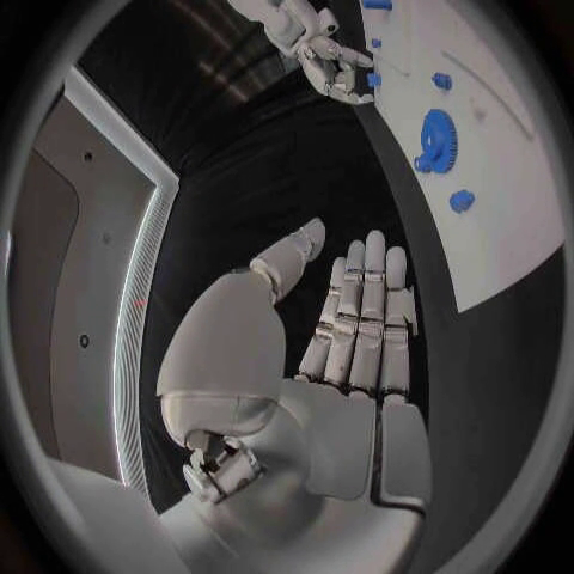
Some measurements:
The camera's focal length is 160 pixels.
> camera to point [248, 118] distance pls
1.134 m.
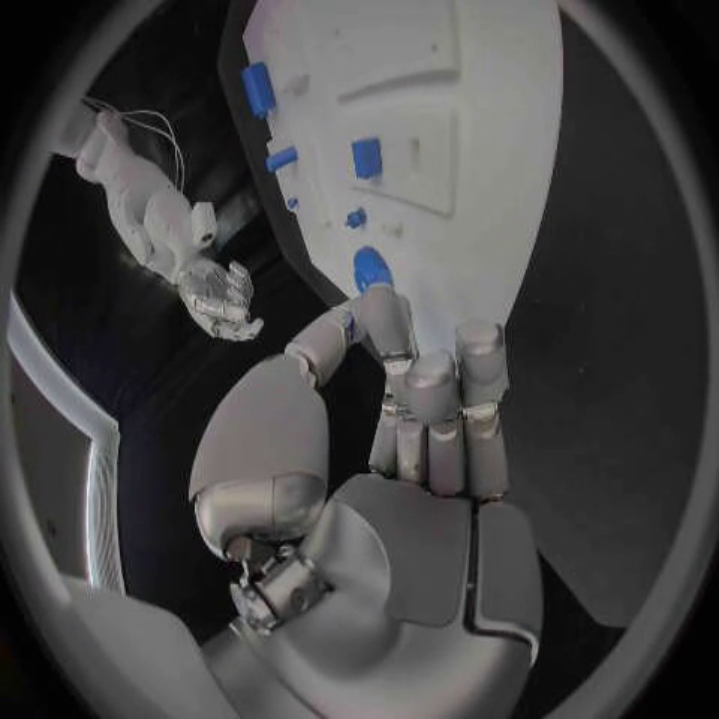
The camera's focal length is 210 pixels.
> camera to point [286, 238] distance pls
0.536 m.
